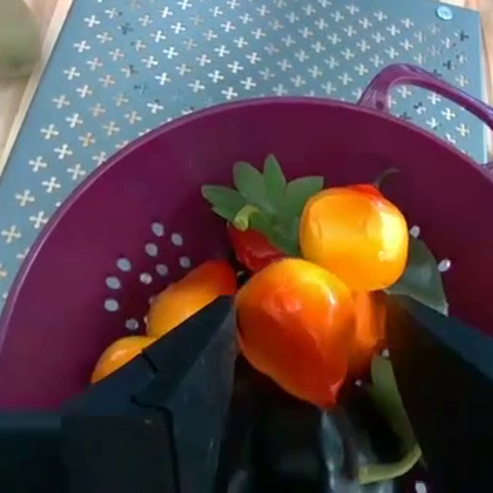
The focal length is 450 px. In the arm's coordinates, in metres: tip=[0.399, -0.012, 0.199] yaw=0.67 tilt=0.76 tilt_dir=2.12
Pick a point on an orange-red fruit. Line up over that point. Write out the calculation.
Orange-red fruit: pixel (295, 328)
Where the gripper would land: (322, 318)
Offset right in the image ≈ -0.007 m
Offset up in the image ≈ -0.004 m
Image right, in the arm's axes = (cos(yaw), sin(yaw)) = (cos(0.67), sin(0.67)) = (0.784, 0.621)
Image up, in the arm's axes = (-sin(yaw), cos(yaw)) = (-0.621, 0.784)
Move = offset right · image right + offset up · image up = -0.007 · (0.784, 0.621) + (-0.004) · (-0.621, 0.784) = (-0.003, -0.007) m
Target = tip + move = (0.399, -0.012) + (-0.003, -0.007) = (0.396, -0.019) m
Distance to move = √((-0.003)² + (-0.007)²) = 0.008 m
Lined up to begin with (within 0.02 m)? 0.008 < 0.02, so yes
